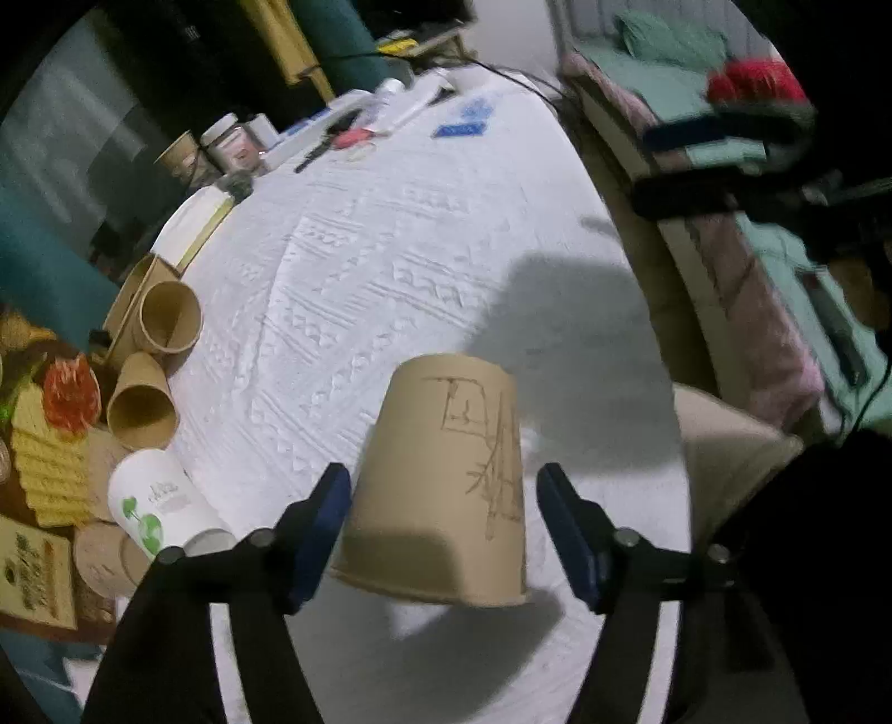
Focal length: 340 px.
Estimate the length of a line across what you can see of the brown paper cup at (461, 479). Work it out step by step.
Actual span ≈ 5.4 cm
Endpoints: (360, 470), (521, 485)
Apparent span = √((521 - 360)² + (485 - 470)²) = 162 px
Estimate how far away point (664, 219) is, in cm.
9.3
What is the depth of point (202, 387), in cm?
24.4
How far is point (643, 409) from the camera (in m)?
0.144
